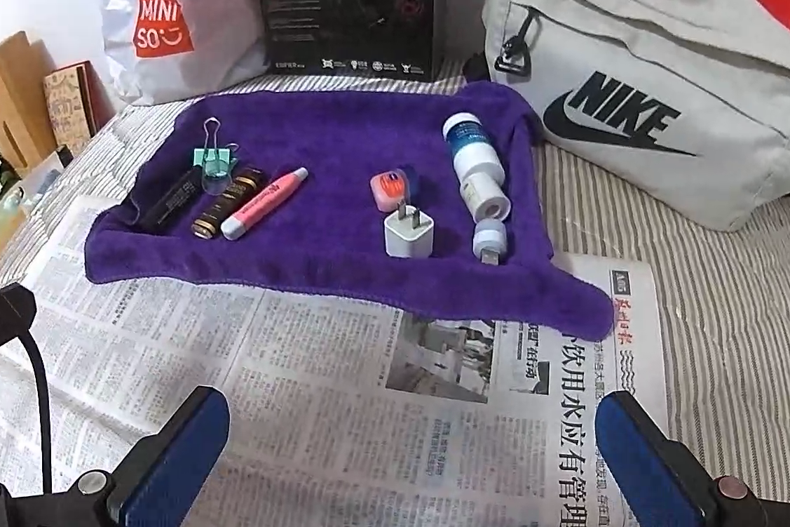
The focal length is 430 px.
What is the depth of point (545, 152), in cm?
39.0
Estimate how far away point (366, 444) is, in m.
0.221
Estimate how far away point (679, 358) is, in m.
0.249
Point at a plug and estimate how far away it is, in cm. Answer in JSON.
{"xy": [410, 231], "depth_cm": 27.8}
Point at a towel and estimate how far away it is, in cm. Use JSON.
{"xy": [348, 156], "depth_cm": 37.5}
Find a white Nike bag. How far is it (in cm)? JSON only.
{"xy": [651, 70], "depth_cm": 28.6}
